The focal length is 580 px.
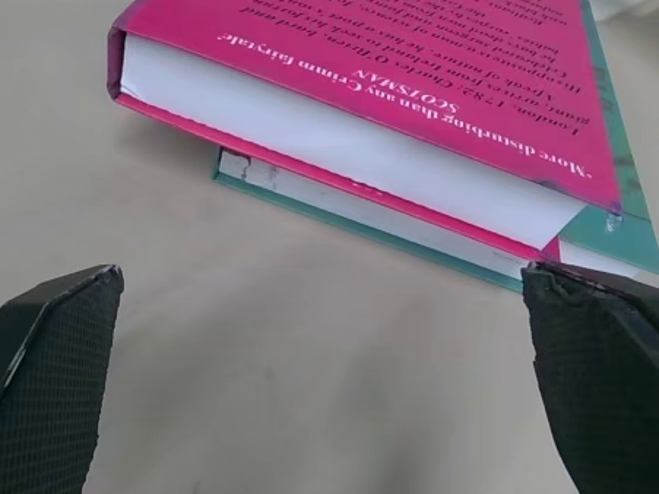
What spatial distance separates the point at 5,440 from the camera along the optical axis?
2.32 inches

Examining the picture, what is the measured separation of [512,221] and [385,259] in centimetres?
4.5

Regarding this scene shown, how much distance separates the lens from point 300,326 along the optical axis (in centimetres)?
17.7

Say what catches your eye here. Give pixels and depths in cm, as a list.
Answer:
- thinner teal book (627, 233): 21.8 cm

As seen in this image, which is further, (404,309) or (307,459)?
(404,309)

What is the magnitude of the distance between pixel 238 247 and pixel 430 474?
0.089 m

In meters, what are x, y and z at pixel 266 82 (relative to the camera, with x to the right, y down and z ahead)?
(-0.018, -0.048, 0.164)

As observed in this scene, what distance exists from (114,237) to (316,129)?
7.2cm

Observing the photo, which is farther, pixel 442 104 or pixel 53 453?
pixel 442 104

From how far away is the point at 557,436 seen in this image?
0.092 meters

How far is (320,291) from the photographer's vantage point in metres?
0.190

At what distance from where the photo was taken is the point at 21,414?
0.062 meters

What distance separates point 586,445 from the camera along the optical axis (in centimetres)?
8.3

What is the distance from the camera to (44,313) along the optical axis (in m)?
0.072

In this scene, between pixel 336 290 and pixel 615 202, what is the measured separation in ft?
0.289

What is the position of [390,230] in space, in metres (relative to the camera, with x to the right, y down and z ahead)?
(0.022, -0.006, 0.217)

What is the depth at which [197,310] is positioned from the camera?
0.169 m

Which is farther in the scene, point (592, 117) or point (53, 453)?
point (592, 117)
